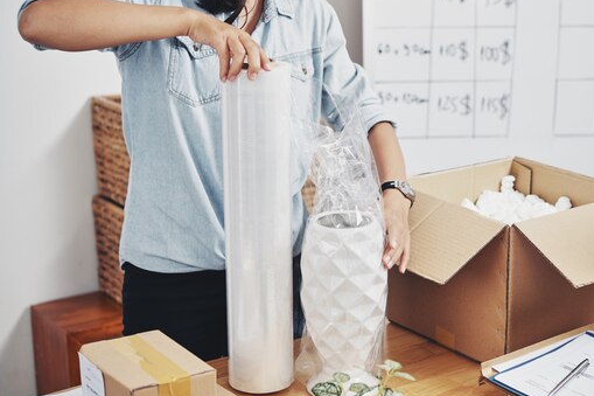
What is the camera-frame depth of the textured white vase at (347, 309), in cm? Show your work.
Edges: (334, 212), (326, 379)
True size parallel to the image plane: about 24.2 cm
Size in pixels = sqrt((334 - 326)^2 + (379 - 212)^2) = 167 px
Focal length: about 910 px
Distance from the camera = focal length * true size / size in pixels = 910 * 24.2 / 167 = 131.9 cm
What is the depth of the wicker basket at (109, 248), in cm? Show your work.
Edges: (107, 199), (107, 295)
True size parallel to the image plane: about 27.2 cm
Size in pixels = 295 - 199 = 96 px
Distance from the camera = focal length * true size / size in pixels = 910 * 27.2 / 96 = 257.8 cm
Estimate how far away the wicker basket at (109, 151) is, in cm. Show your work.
Edges: (106, 95), (115, 203)
True size parallel to the image plane: about 30.0 cm
Size in pixels = sqrt((115 - 106)^2 + (203 - 95)^2) = 108 px
Distance from the camera = focal length * true size / size in pixels = 910 * 30.0 / 108 = 252.8 cm
